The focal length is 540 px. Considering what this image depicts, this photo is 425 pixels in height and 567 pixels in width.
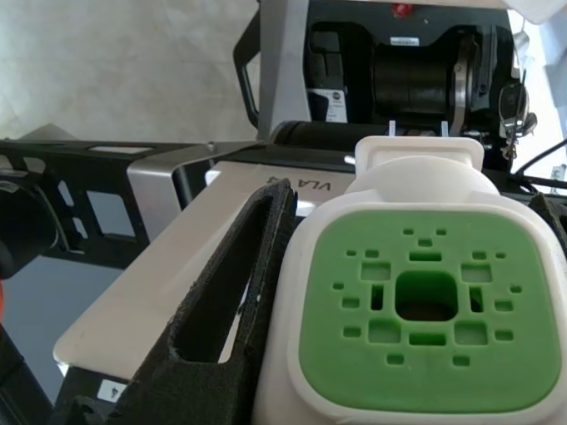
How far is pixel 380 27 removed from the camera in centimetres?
79.2

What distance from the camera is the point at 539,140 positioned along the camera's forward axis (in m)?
0.779

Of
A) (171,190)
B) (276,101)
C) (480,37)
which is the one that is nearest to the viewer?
(171,190)

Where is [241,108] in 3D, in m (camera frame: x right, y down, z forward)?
(-0.094, -0.248, 1.315)

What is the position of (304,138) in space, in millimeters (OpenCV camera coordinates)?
(23, -78, 573)

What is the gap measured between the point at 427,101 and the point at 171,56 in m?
0.704

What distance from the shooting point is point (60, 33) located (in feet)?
4.642

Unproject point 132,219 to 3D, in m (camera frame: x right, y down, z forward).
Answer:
(-0.150, 0.007, 0.574)

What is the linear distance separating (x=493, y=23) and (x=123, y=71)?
0.960 meters

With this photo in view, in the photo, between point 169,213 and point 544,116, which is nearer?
point 169,213

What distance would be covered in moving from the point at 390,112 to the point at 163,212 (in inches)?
18.64

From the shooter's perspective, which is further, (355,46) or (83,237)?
(355,46)

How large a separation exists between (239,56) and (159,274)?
2.150 ft

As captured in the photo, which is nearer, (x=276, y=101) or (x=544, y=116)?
(x=544, y=116)

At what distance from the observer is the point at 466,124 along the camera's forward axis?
842mm

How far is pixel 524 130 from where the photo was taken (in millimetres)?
774

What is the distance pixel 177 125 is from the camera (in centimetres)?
143.6

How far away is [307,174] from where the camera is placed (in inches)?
17.48

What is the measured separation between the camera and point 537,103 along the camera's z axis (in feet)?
2.487

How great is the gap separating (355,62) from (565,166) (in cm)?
36.4

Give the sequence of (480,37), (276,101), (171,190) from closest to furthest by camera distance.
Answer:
(171,190) < (480,37) < (276,101)

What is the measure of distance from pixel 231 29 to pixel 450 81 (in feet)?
1.838

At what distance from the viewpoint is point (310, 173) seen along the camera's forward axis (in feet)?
1.461
